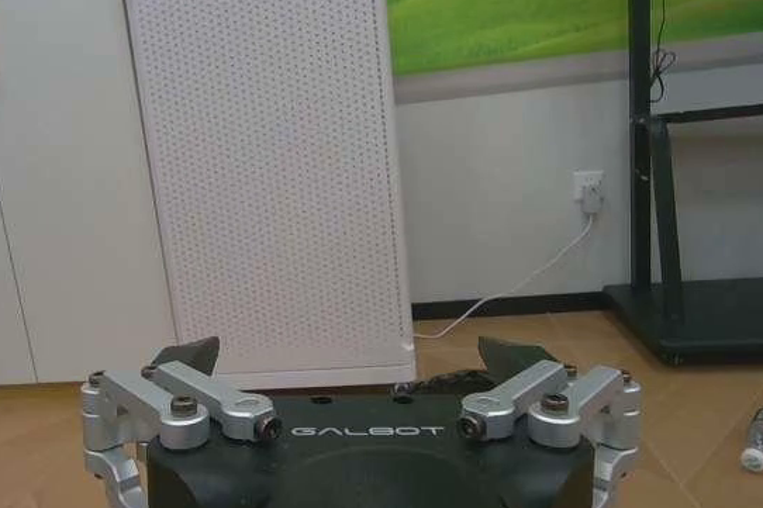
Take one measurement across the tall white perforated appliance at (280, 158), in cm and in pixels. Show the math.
Real size: about 52.6 cm
Edges: (153, 171), (394, 148)
Size in pixels = sqrt((394 - 153)^2 + (171 - 148)^2) = 242 px
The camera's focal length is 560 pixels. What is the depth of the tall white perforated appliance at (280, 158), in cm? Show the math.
Depth = focal length * real size / size in pixels = 560 * 52.6 / 242 = 121.7 cm
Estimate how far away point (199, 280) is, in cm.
124.6
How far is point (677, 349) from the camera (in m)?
1.241
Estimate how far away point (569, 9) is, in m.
1.534
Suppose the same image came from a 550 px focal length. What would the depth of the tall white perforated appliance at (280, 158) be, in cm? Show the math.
Depth = focal length * real size / size in pixels = 550 * 52.6 / 242 = 119.5 cm
